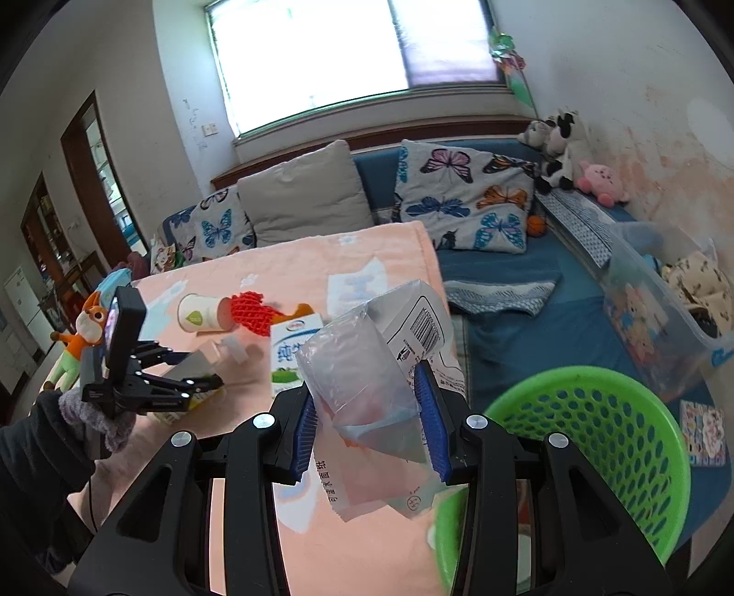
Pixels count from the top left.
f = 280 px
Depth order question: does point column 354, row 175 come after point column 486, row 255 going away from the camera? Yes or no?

yes

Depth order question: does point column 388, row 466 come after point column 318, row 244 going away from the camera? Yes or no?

no

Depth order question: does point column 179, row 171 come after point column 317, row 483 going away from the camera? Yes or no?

yes

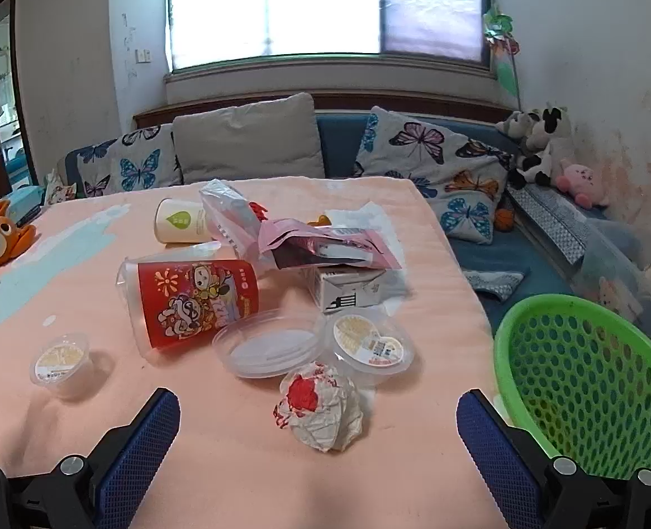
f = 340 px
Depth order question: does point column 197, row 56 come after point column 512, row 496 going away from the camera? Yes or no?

yes

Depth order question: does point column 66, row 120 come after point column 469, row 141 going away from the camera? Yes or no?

yes

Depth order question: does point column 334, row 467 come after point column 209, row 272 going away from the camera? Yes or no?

no

